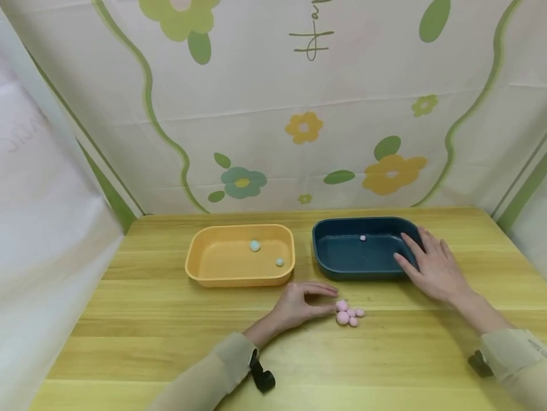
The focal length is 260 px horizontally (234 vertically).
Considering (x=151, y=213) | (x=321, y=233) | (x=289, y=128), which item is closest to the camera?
(x=289, y=128)

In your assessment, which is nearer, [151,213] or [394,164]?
[394,164]

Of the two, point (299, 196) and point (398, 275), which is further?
point (299, 196)

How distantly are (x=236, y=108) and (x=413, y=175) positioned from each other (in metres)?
0.475

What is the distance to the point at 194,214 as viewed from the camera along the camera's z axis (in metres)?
0.812

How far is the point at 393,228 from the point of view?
0.696 metres

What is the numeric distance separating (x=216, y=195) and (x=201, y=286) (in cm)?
27.3

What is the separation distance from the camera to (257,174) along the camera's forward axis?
675 millimetres

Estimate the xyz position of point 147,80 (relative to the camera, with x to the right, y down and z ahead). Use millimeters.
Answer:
(-238, -262, 495)

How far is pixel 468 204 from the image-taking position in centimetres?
74.0

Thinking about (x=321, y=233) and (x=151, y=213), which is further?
(x=151, y=213)

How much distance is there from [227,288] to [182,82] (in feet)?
1.583

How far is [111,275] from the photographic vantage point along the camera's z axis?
646 mm

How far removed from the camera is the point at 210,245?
0.661 m

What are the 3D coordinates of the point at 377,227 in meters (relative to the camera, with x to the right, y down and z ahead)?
(0.273, 0.064, 0.702)

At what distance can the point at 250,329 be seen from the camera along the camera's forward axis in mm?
491

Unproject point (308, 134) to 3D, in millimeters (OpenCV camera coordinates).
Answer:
(77, -174, 585)

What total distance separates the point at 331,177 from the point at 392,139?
16.5cm

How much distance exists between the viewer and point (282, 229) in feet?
2.269

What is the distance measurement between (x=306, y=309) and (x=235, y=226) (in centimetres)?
28.4

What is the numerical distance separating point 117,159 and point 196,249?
12.48 inches

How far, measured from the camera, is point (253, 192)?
2.383 ft

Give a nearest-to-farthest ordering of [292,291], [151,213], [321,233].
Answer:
[292,291] < [321,233] < [151,213]
